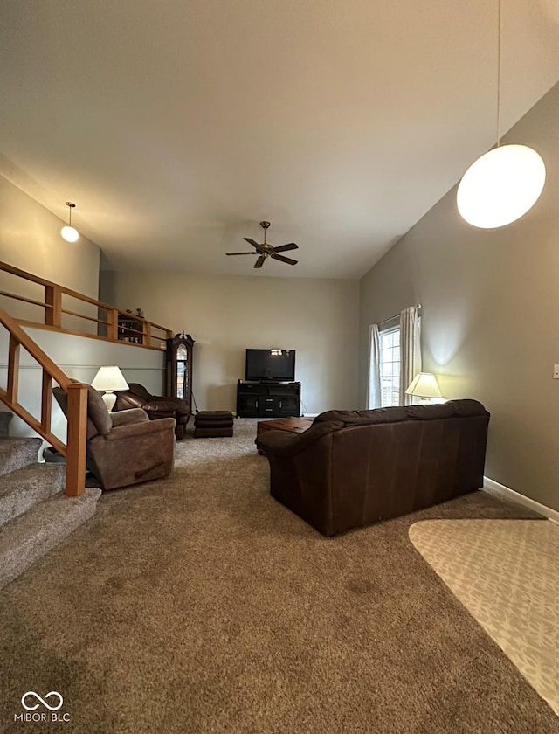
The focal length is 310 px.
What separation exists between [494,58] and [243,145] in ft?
6.61

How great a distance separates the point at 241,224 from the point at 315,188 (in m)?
1.37

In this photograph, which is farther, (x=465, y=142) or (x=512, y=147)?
(x=465, y=142)

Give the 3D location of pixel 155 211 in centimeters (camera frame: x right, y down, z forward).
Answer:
(-170, -213, 429)

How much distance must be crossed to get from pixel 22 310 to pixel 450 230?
544 cm

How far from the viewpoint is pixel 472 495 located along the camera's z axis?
276cm

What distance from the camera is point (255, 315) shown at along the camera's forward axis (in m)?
7.16

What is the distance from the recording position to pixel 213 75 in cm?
229

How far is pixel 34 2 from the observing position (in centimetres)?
188

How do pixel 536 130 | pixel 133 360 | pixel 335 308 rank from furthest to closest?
pixel 335 308 → pixel 133 360 → pixel 536 130

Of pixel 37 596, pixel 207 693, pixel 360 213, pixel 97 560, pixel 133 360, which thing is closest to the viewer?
pixel 207 693

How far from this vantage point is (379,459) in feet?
6.93

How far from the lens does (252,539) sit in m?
2.02

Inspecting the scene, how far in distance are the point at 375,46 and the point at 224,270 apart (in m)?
5.07

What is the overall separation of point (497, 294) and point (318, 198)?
7.67 feet

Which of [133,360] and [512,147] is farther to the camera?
[133,360]

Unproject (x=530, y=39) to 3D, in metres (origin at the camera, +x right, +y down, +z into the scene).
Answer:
(1.62, -2.11, 2.02)

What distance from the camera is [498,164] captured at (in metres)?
1.63

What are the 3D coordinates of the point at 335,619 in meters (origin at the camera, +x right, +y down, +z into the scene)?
(0.25, 1.11, 1.38)

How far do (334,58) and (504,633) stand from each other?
3.40m

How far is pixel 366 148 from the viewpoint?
119 inches

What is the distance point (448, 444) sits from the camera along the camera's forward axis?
2494 mm

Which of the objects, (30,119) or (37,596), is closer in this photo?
(37,596)
